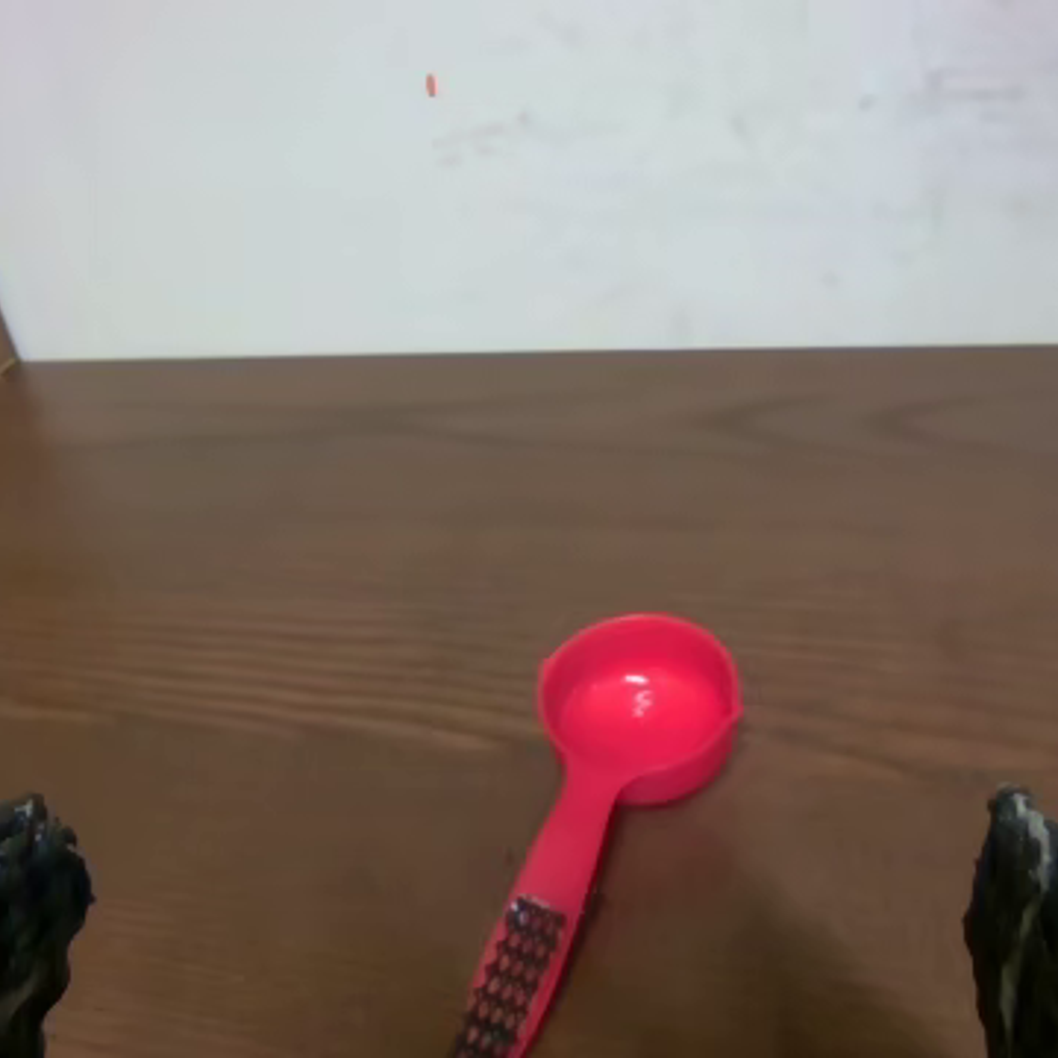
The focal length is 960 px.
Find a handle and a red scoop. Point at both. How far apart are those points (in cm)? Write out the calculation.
Handle: pixel (521, 959), depth ~ 24.7 cm
Red scoop: pixel (639, 703), depth ~ 32.6 cm
Offset in the image plane ~ 6.5 cm
Depth offset = 32.6 - 24.7 = 7.9 cm
Straight-line distance = sqrt(offset in the image plane**2 + depth offset**2) = sqrt(6.5**2 + 7.9**2) = 10.2 cm
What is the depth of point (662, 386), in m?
0.563
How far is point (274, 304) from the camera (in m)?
0.646
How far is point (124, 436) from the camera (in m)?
0.580
